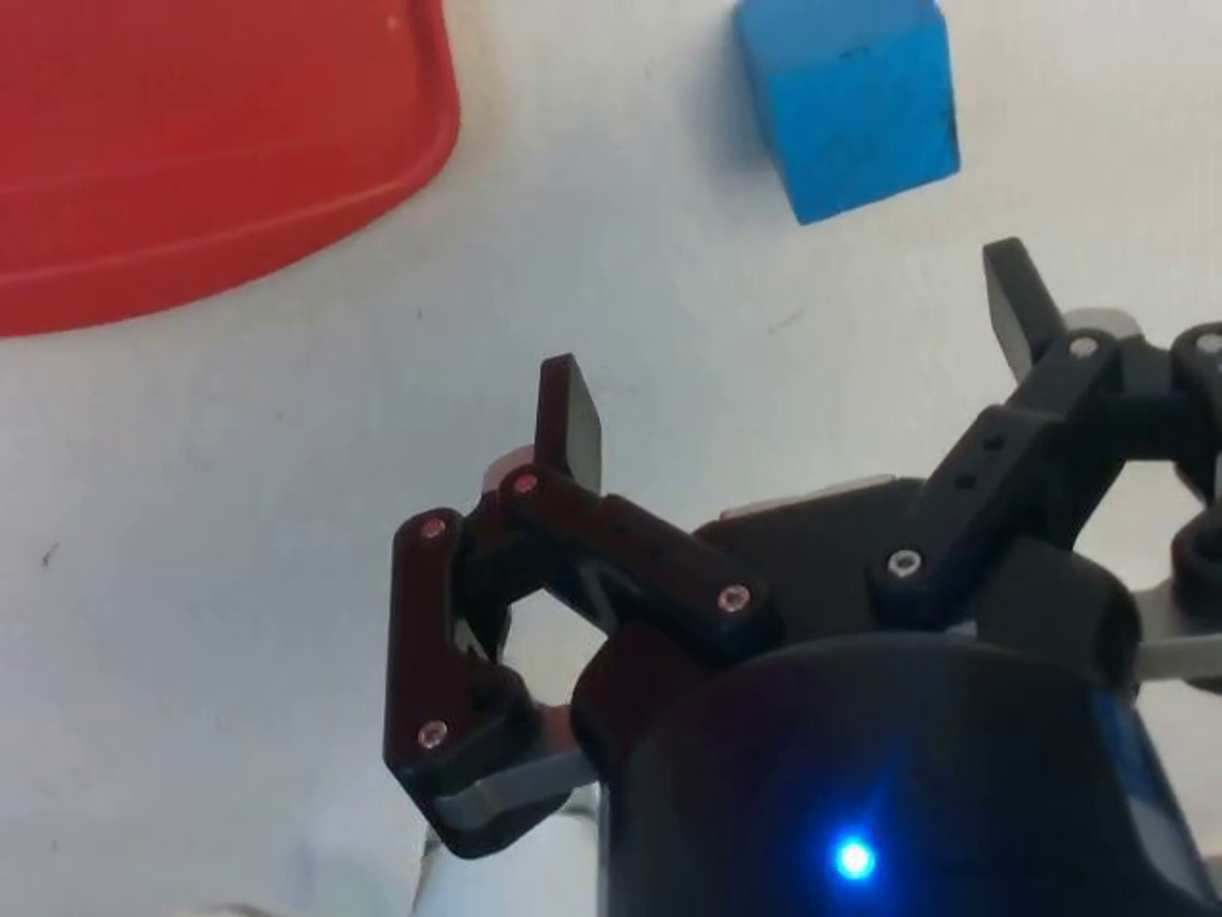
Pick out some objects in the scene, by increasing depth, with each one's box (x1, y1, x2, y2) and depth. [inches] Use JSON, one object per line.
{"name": "blue cube", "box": [735, 0, 960, 224], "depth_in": 12.4}
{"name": "red plastic tray", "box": [0, 0, 458, 334], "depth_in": 13.8}

